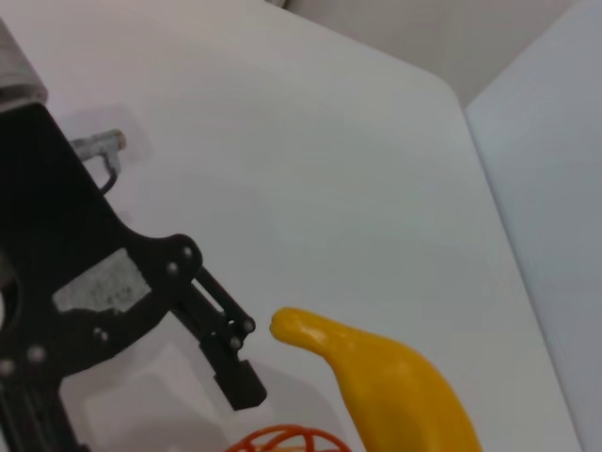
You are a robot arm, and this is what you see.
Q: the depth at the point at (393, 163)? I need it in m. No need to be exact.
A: 0.49 m, roughly.
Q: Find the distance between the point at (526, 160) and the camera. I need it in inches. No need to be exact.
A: Roughly 21 in from the viewpoint.
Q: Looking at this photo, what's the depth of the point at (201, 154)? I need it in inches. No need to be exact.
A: Looks like 15 in.
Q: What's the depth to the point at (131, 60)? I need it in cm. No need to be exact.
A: Depth: 40 cm.
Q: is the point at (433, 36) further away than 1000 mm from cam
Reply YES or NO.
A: NO
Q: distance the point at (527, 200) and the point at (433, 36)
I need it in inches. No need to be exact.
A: About 15 in.
